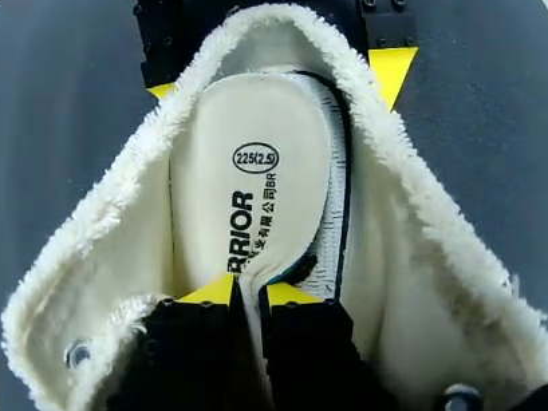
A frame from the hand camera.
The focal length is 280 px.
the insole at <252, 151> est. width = 5 cm
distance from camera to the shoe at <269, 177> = 9 cm
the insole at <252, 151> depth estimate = 9 cm
